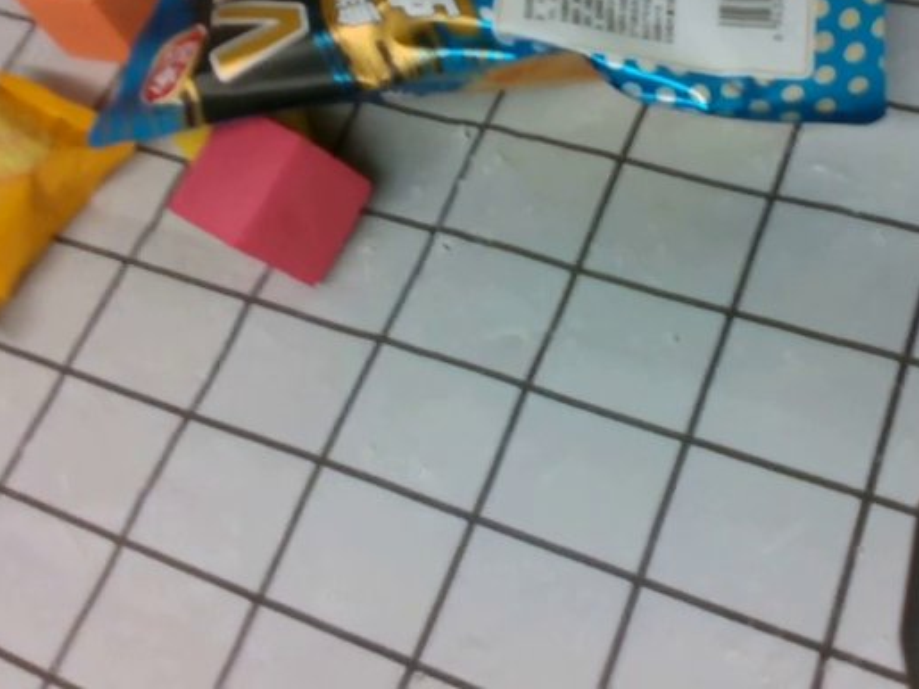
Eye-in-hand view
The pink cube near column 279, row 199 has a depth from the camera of 30 centimeters.
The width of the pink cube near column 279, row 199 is 5 centimeters.
